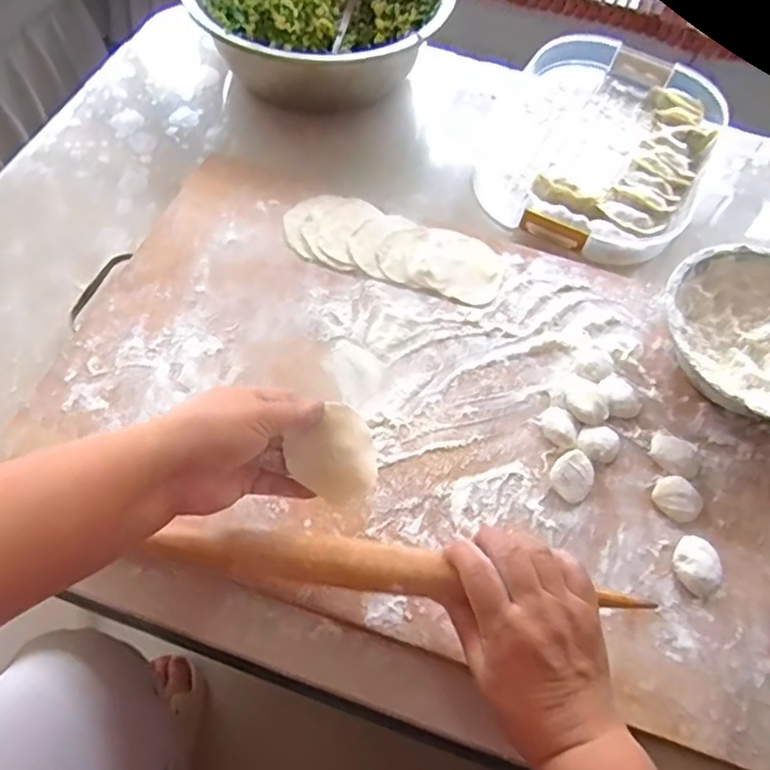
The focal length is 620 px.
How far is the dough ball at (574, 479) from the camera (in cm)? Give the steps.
Edges: (556, 493), (590, 460)
Physical span ≈ 3.5 cm
Apparent span = √((590 − 556)² + (493 − 460)²) = 47 px
Depth = focal length × physical span ÷ apparent span = 620 × 3.5 ÷ 47 = 46.2 cm
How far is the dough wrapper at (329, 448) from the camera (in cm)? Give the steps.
Edges: (334, 402), (334, 505)
Physical span ≈ 6.7 cm
Apparent span = 505 − 402 = 103 px
Depth = focal length × physical span ÷ apparent span = 620 × 6.7 ÷ 103 = 40.3 cm
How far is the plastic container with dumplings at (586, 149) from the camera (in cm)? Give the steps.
Edges: (490, 121), (698, 201)
Physical span ≈ 24.0 cm
Apparent span = √((698 − 490)² + (201 − 121)²) = 223 px
Depth = focal length × physical span ÷ apparent span = 620 × 24.0 ÷ 223 = 66.7 cm
